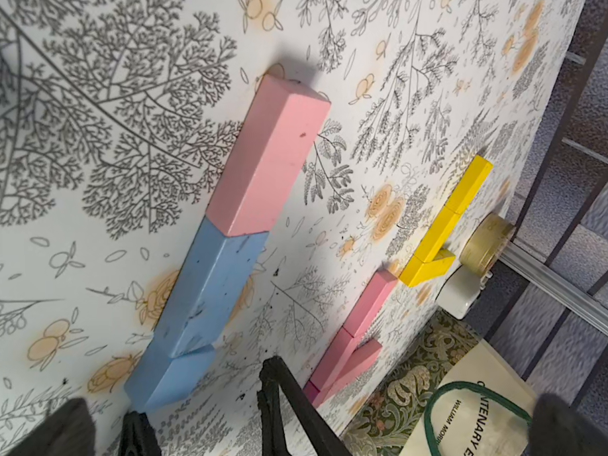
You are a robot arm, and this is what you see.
To bring the blue brick at pixel (164, 378) toward the pink block at pixel (288, 111), should the gripper drag it leftward in the image? Answer: no
If the pink block at pixel (288, 111) is handed over to where the blue brick at pixel (164, 378) sits, which way does it travel in the image, left or right? Answer: left
